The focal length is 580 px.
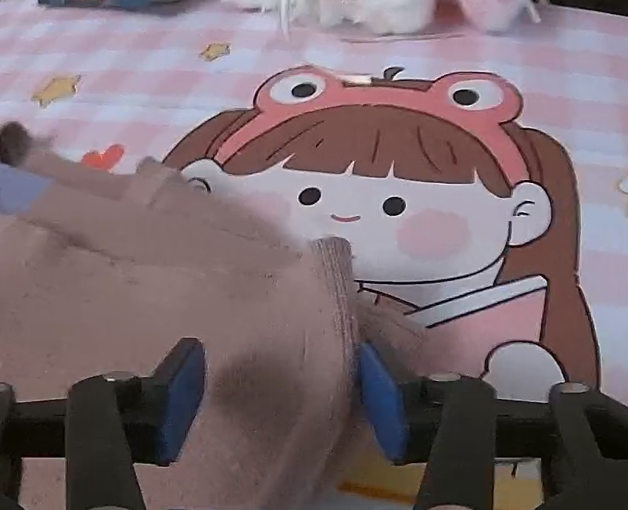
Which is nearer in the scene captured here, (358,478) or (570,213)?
(358,478)

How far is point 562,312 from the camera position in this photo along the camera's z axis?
19.7 cm

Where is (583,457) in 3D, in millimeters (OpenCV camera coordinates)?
(36, 27, 69)

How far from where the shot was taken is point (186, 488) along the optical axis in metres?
0.14

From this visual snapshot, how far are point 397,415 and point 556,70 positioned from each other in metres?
0.27

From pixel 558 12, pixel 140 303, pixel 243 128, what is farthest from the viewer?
pixel 558 12

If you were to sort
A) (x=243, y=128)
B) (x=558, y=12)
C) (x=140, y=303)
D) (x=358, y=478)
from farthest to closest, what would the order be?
(x=558, y=12) > (x=243, y=128) > (x=140, y=303) > (x=358, y=478)

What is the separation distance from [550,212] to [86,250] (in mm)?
189

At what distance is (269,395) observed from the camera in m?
0.15

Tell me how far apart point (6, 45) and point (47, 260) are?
311 mm

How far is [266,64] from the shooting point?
329 mm

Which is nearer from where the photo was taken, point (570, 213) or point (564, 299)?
point (564, 299)

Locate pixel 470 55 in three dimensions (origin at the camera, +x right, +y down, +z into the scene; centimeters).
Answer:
(9.0, -11.2, 31.1)

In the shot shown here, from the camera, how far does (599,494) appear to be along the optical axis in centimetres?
6.0

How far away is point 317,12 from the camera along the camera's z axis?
32.9 centimetres

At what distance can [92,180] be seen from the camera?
26.3cm

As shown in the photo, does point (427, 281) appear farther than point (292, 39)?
No

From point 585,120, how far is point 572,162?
0.04 metres

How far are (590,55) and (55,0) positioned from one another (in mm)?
429

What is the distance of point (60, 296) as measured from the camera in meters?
0.20

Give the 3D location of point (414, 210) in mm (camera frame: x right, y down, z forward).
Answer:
(42, -18, 239)

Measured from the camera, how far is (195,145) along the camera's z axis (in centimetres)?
28.7

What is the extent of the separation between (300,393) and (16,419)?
0.08m
